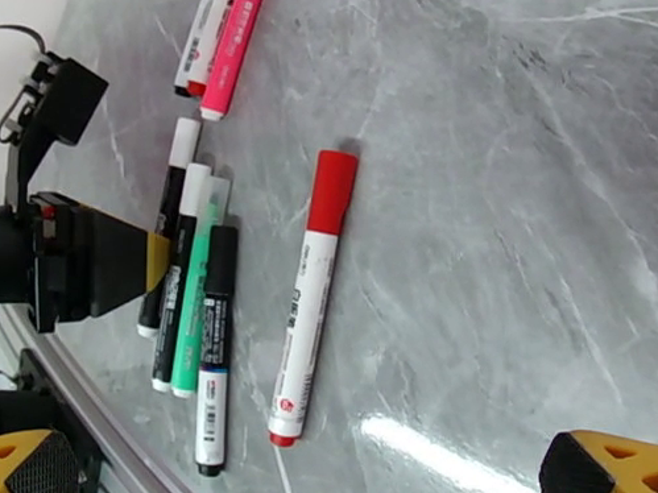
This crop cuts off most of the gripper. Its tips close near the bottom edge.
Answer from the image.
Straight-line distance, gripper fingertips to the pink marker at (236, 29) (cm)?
approximately 28.5cm
